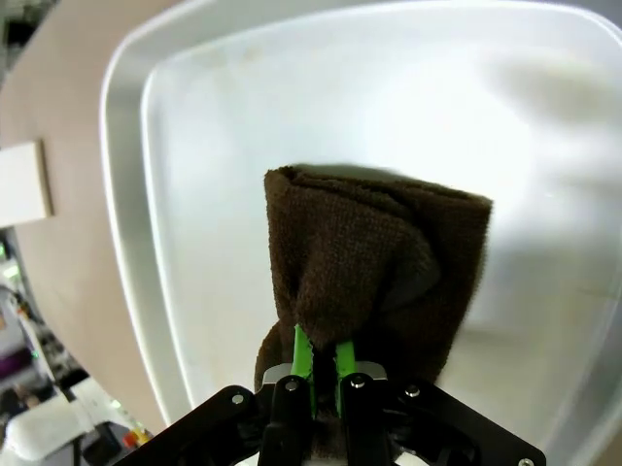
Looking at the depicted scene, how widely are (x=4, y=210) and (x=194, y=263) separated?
40.2 centimetres

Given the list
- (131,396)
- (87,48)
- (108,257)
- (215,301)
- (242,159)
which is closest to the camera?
(242,159)

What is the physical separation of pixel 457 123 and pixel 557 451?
15.9cm

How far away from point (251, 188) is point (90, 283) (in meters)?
0.32

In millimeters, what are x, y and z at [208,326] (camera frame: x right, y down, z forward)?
(-71, 61, 234)

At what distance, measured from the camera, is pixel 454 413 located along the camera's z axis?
8.3cm

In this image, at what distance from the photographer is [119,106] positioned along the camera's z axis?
0.20 meters

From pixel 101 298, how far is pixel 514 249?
41.5cm

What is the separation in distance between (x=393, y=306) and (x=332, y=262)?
0.091 feet

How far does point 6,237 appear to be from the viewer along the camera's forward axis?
5.363 feet

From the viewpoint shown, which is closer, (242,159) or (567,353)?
(567,353)

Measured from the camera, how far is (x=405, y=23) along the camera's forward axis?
0.365ft

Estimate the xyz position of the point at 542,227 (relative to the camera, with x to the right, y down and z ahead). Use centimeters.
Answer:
(8.2, -0.4, 10.7)

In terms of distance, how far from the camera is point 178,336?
26.2 centimetres

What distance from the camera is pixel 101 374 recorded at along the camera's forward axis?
1.657 feet

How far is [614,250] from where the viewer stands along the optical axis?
0.303ft

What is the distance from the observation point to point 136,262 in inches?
9.27

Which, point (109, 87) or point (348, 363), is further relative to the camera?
point (109, 87)

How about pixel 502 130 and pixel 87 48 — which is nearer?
pixel 502 130

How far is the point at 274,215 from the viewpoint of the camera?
137 millimetres

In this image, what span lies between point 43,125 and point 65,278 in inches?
9.14

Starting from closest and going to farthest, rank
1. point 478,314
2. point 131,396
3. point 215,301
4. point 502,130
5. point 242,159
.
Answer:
point 502,130 < point 478,314 < point 242,159 < point 215,301 < point 131,396

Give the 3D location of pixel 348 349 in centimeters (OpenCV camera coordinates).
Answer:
(1.3, 3.9, 11.9)
